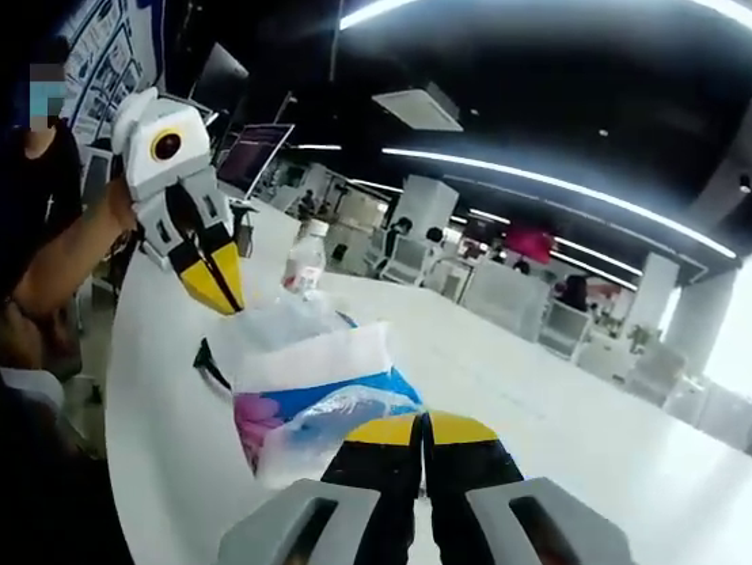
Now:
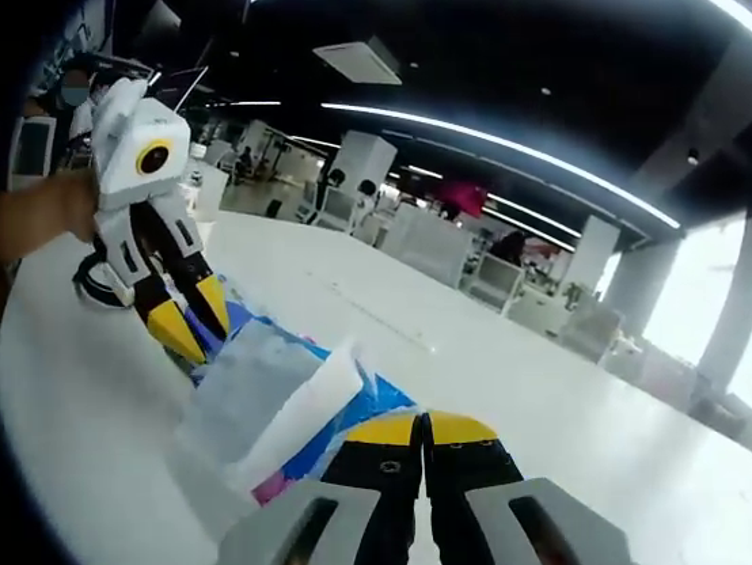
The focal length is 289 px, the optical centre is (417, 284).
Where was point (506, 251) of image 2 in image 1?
[573, 297]
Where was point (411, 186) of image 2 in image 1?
[479, 233]
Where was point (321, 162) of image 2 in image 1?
[383, 206]
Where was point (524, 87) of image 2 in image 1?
[580, 128]
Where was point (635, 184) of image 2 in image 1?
[690, 216]
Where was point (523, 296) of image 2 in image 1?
[590, 342]
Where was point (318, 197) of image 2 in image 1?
[387, 245]
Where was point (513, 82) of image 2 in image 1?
[570, 123]
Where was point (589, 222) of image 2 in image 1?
[649, 258]
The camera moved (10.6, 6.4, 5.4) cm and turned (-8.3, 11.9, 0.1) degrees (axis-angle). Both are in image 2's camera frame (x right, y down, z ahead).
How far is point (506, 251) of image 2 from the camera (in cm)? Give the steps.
Match in image 1: (573, 297)
Lens distortion: too large to triangulate
Depth ≈ 272.9 cm
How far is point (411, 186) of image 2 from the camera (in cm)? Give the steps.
Match in image 1: (479, 233)
Lens distortion: small
With the camera's turn undone = (479, 233) rotated by (8.3, -11.9, -0.1) degrees = (419, 190)
Parallax in x = 419 − 411 = 8 px, too small to triangulate
Depth ≈ 374.9 cm
